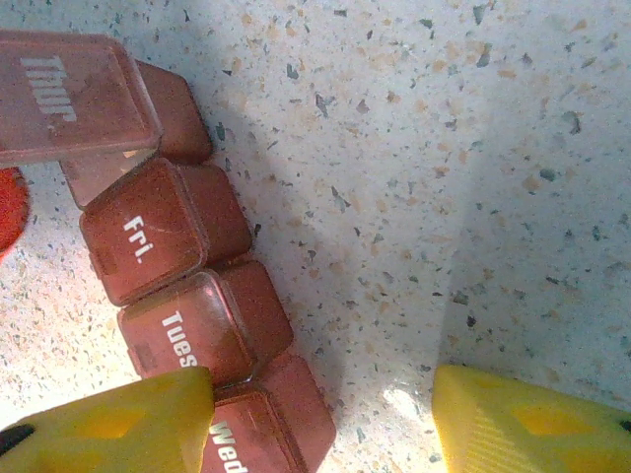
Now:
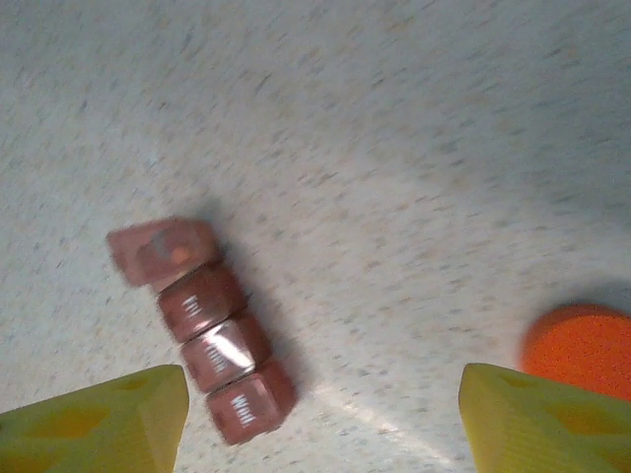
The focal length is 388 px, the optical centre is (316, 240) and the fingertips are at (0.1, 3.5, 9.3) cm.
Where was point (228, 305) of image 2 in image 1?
[207, 241]
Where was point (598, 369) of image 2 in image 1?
out of view
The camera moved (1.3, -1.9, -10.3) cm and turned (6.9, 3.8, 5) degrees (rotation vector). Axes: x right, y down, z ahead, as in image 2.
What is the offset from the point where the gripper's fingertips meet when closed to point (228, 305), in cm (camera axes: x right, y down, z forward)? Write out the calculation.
In image 1: (207, 241)
Lens distortion: small
With the camera's turn undone = (207, 241) rotated by (-6.9, -3.8, -5) degrees = (180, 299)
Disparity in x = 180 - 228 = -48 px
Pixels from centre = 180 - 316 = -136 px
Depth = (focal length * move right - pixels from centre * move ahead) / disparity = (388 * 1.3 - (-136) * (-10.3)) / (-48) = (504.4 - 1400.8) / (-48) = -896.4 / (-48) = 18.7 cm
Right of the camera = (x - centre x) * depth / focal length = (228 - 316) * 18.7 / 388 = -4.2 cm
Down from the camera = (y - centre y) * depth / focal length = (305 - 240) * 18.7 / 388 = 3.1 cm
Offset = (right, down, depth) - fingertips = (-4.2, 3.1, 18.7) - (0.1, 3.5, 9.3) = (-4.3, -0.4, 9.4) cm
Between the fingers? no
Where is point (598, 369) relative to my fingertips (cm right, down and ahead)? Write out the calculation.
In image 1: out of view, so can't triangulate
Depth ~ 14.0 cm
Right of the camera = (x - centre x) * depth / focal length = (598 - 316) * 14.0 / 388 = 10.2 cm
Down from the camera = (y - centre y) * depth / focal length = (369 - 240) * 14.0 / 388 = 4.7 cm
Offset = (right, down, depth) - fingertips = (10.2, 4.7, 14.0) - (0.1, 3.5, 9.3) = (10.1, 1.2, 4.7) cm
Between the fingers? no
